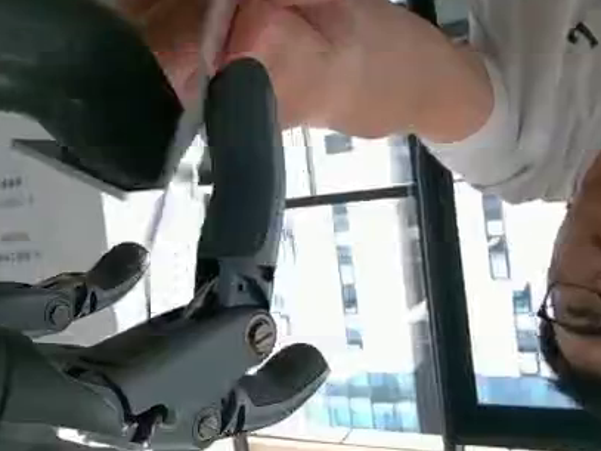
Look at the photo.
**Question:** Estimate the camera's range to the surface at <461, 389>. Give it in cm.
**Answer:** 338

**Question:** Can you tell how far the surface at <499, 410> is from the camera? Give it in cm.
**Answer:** 338

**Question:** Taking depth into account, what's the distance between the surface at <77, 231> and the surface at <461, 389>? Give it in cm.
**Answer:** 211

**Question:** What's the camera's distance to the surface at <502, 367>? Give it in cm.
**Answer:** 338

